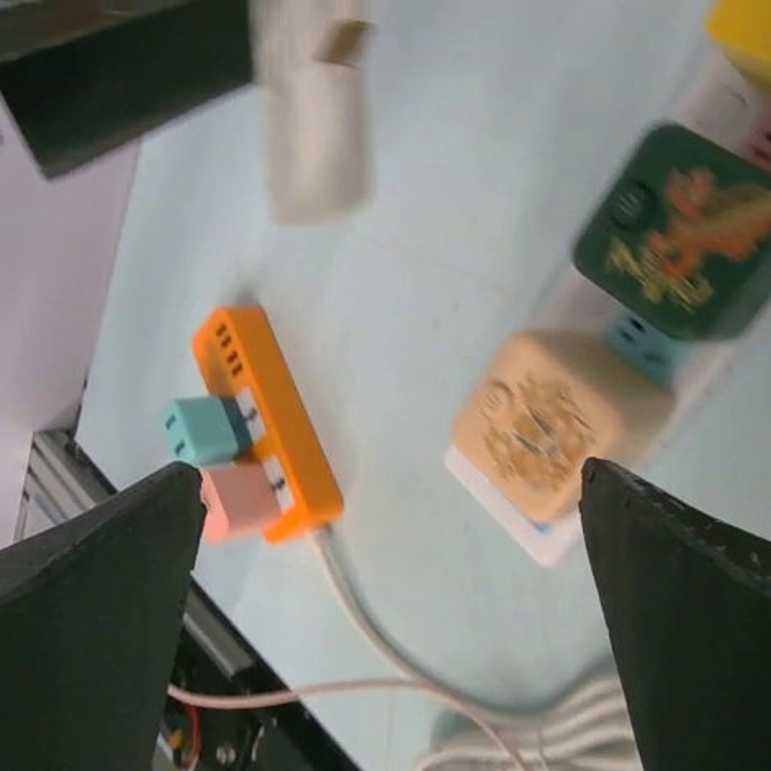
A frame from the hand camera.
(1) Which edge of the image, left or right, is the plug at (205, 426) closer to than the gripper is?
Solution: left
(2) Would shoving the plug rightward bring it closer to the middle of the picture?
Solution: yes
